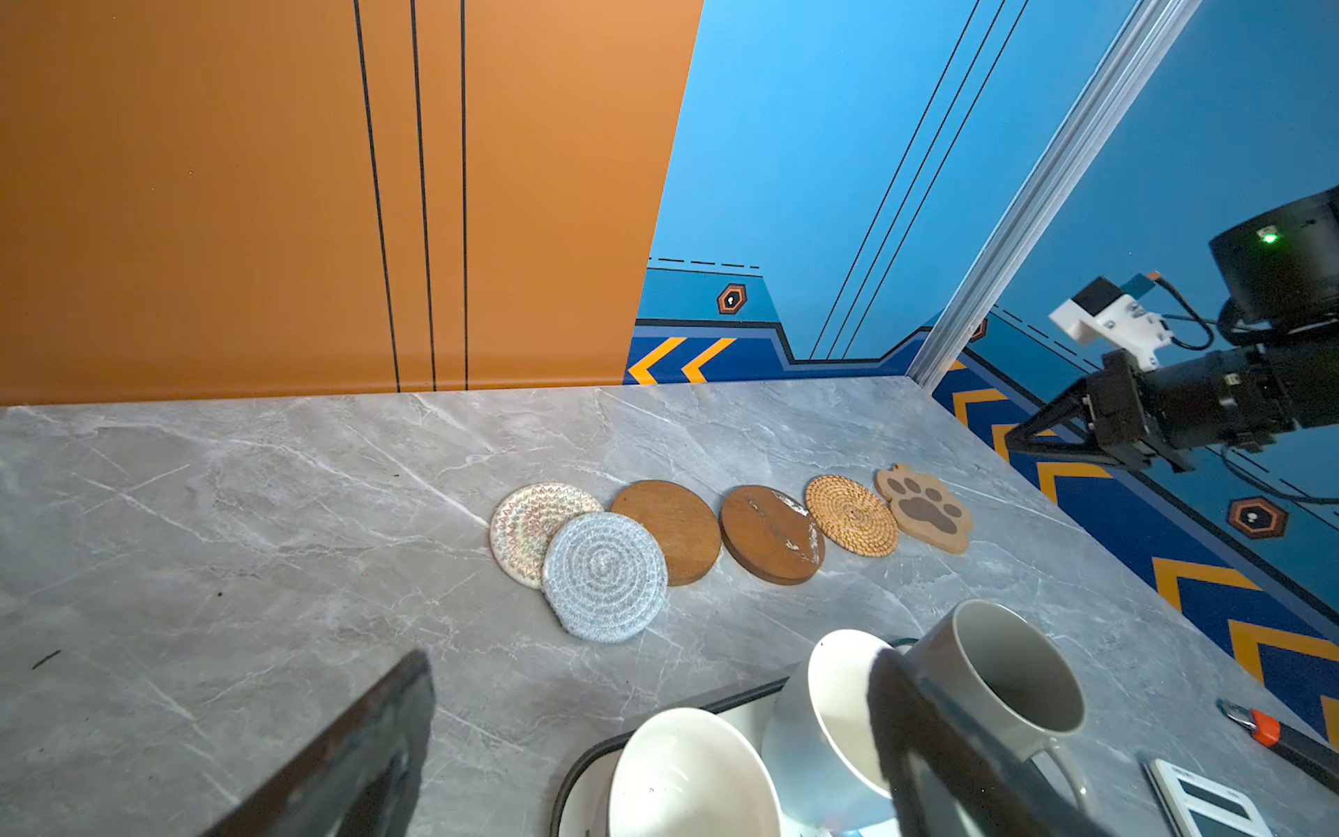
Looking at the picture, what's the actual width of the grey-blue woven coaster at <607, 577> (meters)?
0.101 meters
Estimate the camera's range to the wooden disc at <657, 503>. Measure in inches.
18.4 inches
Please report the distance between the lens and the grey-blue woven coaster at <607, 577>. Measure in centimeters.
39.0 centimeters
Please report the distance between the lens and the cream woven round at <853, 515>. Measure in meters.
0.528 meters
